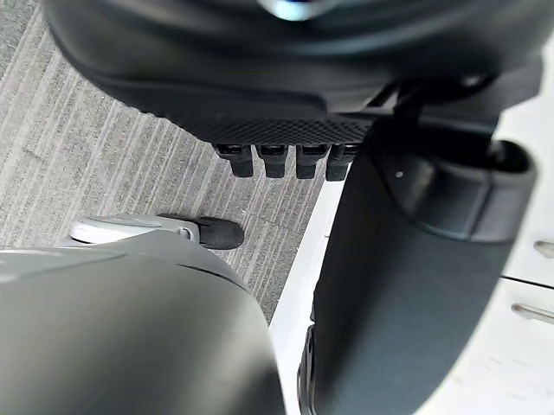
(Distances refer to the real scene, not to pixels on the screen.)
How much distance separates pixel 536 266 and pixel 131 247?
324mm

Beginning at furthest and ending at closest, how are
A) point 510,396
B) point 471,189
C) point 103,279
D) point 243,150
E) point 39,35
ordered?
point 39,35
point 510,396
point 243,150
point 103,279
point 471,189

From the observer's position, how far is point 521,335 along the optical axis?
0.756 ft

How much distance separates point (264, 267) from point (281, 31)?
0.610m

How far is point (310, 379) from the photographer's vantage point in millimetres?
58

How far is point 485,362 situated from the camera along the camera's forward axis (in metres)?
0.247

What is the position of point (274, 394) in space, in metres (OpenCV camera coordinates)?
(-0.004, 0.048, 0.071)

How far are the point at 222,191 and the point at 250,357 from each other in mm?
534

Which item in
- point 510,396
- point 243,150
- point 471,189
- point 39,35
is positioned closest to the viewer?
point 471,189

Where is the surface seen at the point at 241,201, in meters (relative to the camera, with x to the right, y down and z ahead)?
(-0.111, -0.043, 0.595)

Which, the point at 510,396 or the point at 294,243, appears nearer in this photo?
the point at 510,396

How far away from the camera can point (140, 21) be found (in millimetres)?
39

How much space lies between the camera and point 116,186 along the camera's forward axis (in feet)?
1.639

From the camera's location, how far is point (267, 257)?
0.630 m

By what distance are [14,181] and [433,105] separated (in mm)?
644

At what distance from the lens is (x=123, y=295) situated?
0.209 ft

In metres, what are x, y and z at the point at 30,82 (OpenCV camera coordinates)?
(-0.454, -0.242, 0.436)

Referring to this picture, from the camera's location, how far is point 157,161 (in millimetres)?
524

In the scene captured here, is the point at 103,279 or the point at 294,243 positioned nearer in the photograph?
the point at 103,279

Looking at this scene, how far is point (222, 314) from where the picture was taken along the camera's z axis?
0.078 metres

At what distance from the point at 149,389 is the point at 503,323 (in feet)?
1.023

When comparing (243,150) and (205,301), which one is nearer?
(205,301)

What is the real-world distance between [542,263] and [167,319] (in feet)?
1.030
